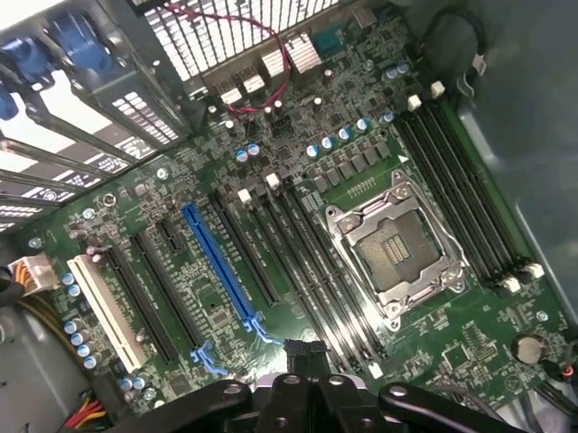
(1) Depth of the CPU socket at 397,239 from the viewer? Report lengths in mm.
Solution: 260
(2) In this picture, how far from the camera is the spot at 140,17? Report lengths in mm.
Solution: 141
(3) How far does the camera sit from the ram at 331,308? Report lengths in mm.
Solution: 256
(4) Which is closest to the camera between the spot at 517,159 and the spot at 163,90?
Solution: spot at 163,90
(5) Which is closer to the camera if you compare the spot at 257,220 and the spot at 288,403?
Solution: spot at 288,403
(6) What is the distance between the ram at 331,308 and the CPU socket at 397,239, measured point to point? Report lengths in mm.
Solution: 70
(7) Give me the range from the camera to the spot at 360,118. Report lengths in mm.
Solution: 259
